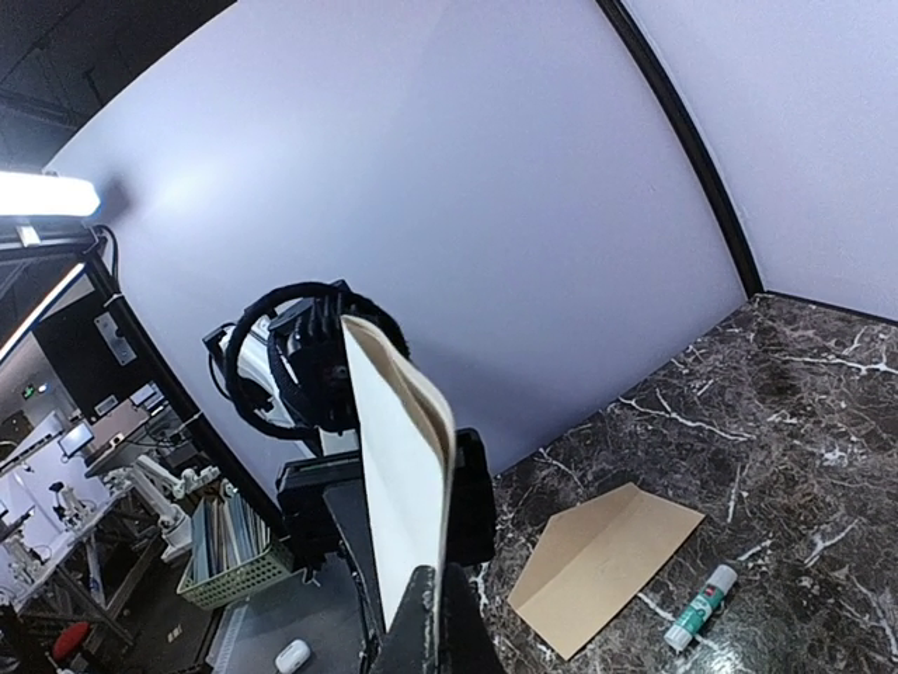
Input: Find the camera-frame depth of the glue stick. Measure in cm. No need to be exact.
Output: 34 centimetres
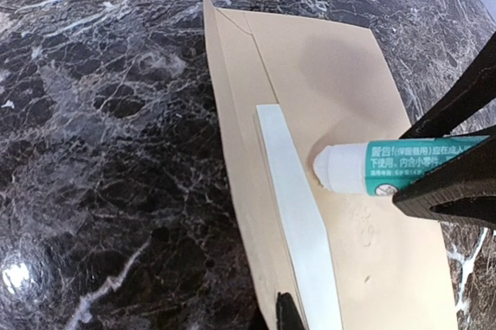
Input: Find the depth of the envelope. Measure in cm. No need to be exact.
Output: 15 centimetres
